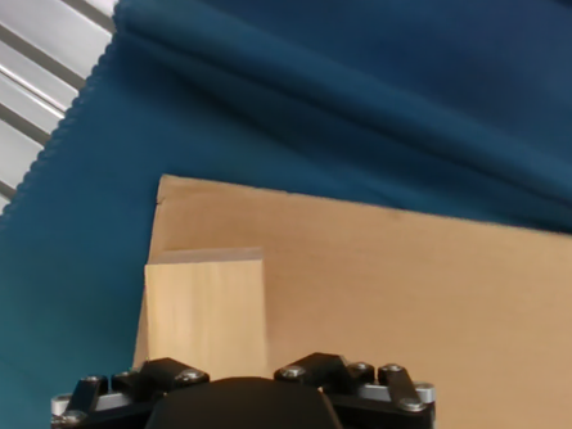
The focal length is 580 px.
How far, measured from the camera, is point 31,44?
0.34 m

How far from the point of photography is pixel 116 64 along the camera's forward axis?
339mm

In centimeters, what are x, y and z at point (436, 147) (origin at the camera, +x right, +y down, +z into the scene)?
(8.5, -3.8, 33.6)

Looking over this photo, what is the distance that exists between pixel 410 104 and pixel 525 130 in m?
0.09

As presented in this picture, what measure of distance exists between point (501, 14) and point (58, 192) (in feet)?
0.94

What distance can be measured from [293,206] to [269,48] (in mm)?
95

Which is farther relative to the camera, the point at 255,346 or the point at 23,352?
the point at 23,352

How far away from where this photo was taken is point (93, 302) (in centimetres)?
34.6

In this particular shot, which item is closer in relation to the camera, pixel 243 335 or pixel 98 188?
pixel 243 335

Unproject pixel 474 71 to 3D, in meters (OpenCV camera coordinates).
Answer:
(0.114, -0.087, 0.363)

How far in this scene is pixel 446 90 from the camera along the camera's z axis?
0.36m

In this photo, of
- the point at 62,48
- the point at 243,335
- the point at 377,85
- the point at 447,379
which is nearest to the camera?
the point at 243,335

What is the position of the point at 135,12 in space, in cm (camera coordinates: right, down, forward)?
(-7.7, -10.4, 29.4)

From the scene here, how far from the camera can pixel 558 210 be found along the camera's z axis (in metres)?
0.36

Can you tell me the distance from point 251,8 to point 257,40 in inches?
2.09

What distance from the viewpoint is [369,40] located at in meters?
0.35

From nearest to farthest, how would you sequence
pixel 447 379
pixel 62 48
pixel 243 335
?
pixel 243 335 → pixel 62 48 → pixel 447 379

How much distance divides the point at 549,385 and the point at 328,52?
0.25 metres

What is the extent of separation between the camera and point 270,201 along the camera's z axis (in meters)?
0.35

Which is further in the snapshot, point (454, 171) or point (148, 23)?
point (454, 171)

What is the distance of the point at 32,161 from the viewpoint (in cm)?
33.9

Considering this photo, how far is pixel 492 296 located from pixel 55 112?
0.940 ft

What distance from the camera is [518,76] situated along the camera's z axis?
366 millimetres
